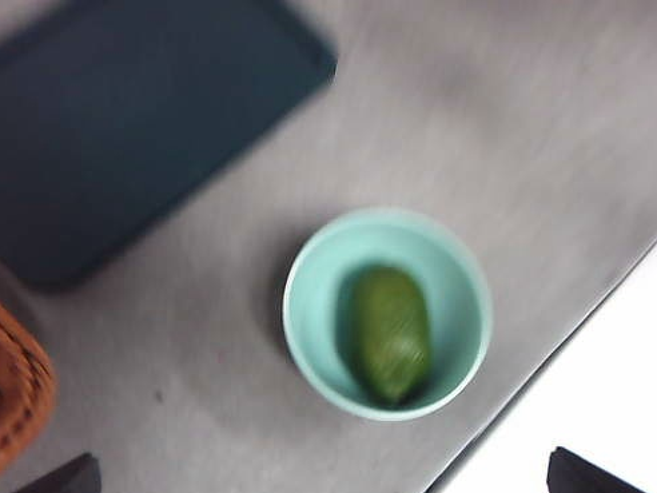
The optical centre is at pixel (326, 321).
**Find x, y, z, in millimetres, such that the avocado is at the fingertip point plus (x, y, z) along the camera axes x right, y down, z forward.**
[36, -13, 217]

